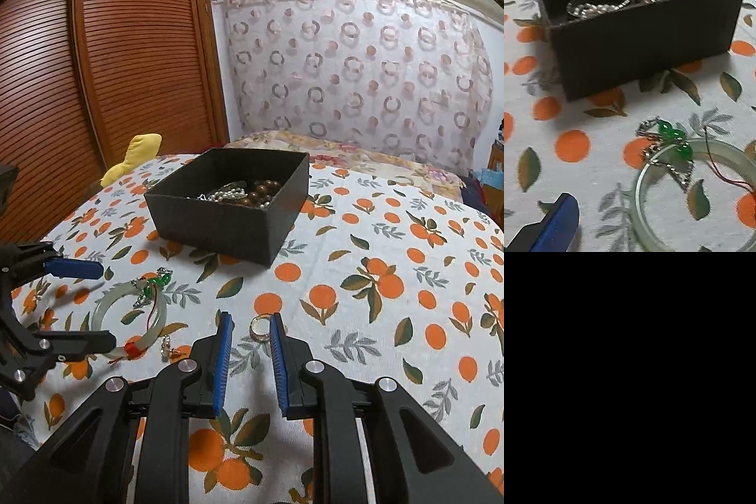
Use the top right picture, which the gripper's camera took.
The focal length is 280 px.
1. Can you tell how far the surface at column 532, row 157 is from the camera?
15.4 cm
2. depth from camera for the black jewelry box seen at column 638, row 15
14.5 cm
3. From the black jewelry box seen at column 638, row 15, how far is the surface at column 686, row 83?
6.1 cm
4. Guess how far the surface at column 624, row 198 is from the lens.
13.7 cm
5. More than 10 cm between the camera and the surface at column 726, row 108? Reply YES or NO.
YES
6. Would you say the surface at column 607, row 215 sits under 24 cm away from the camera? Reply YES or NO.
YES
